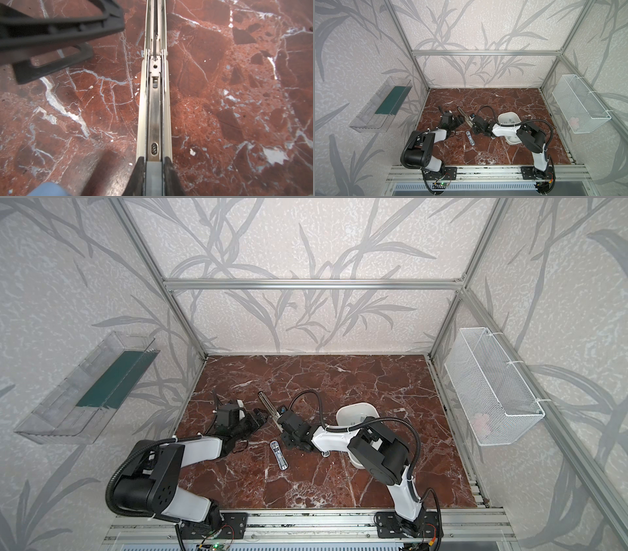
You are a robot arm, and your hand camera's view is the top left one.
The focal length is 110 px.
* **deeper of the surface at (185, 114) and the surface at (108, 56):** surface at (108, 56)
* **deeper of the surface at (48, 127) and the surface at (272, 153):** surface at (48, 127)
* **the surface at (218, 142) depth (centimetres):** 11.3
